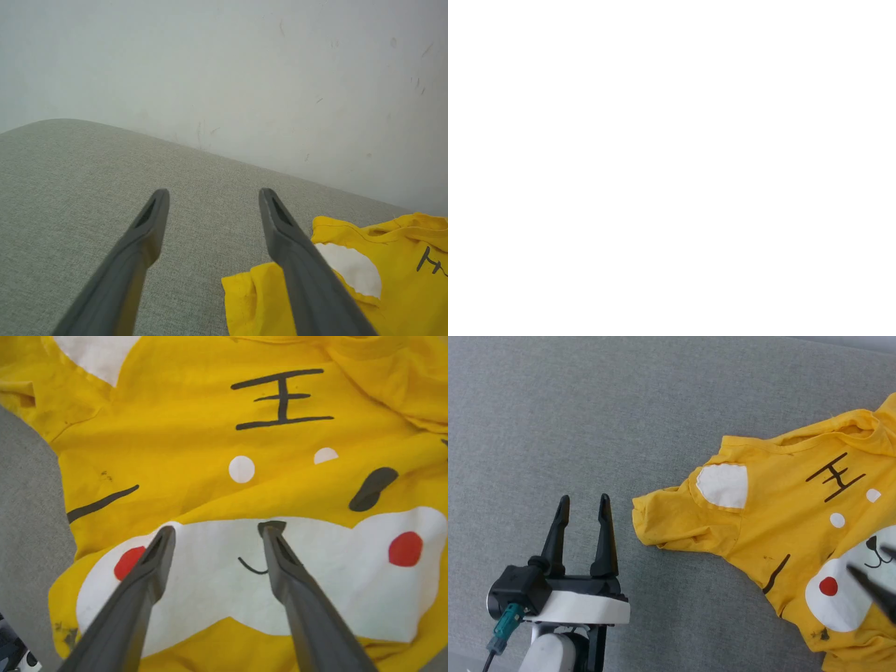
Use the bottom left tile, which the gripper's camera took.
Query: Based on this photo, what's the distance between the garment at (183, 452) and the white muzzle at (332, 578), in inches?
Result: 5 inches.
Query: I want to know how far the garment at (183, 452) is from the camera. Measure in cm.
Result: 16 centimetres.
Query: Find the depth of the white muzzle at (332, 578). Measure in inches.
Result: 6 inches.
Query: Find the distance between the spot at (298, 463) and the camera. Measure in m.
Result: 0.16 metres.
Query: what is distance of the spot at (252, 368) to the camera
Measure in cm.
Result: 16 centimetres.
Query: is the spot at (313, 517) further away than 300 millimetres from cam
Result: No.
